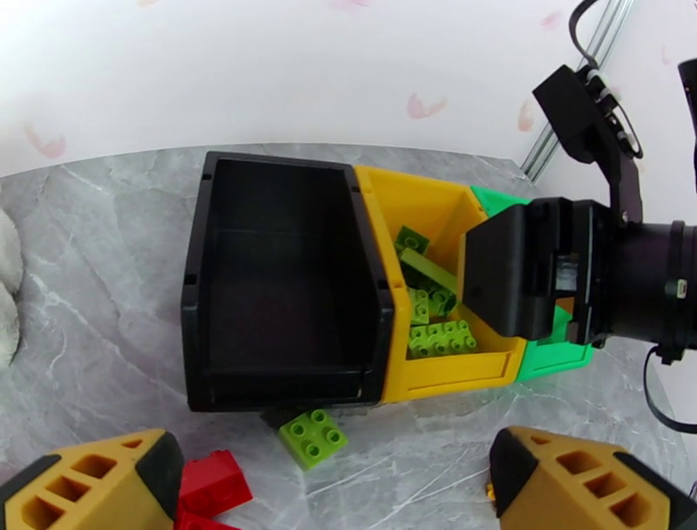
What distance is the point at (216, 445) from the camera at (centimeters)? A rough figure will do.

20 centimeters

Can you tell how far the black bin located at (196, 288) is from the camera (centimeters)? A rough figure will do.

18 centimeters

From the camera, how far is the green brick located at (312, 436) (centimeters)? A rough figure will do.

21 centimeters

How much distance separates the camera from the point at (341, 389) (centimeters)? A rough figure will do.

22 centimeters

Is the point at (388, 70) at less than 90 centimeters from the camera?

yes

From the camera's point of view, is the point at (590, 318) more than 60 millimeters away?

yes

